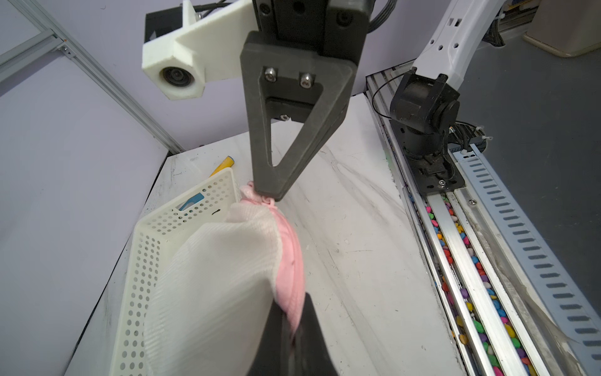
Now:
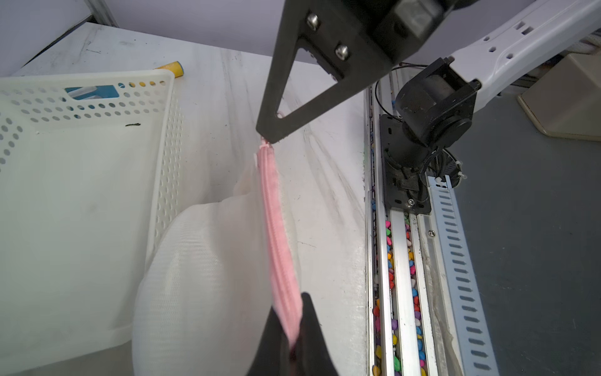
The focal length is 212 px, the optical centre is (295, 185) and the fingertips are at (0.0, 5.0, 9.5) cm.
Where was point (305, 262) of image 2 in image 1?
[367, 265]
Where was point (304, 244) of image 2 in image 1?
[361, 251]
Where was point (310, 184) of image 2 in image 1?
[350, 202]
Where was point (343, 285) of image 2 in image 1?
[405, 273]
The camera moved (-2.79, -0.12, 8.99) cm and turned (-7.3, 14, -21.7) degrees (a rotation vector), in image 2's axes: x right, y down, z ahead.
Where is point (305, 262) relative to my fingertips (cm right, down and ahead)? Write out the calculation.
In image 1: (367, 265)
Lens distortion: small, but non-square pixels can throw off triangulation
Estimated depth ≈ 28.7 cm
Right of the camera ≈ 1.4 cm
Down from the camera ≈ 9.9 cm
Offset = (right, down, depth) - fingertips = (1.4, 9.9, 28.7) - (0.0, 5.0, 9.5) = (1.4, 4.9, 19.2) cm
Between the fingers? no
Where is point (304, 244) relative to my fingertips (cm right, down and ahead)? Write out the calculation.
In image 1: (361, 251)
Lens distortion: small, but non-square pixels can throw off triangulation
Estimated depth ≈ 29.8 cm
Right of the camera ≈ 1.2 cm
Down from the camera ≈ 7.9 cm
Offset = (right, down, depth) - fingertips = (1.2, 7.9, 29.8) - (0.0, 5.0, 9.5) = (1.2, 2.9, 20.3) cm
Between the fingers? no
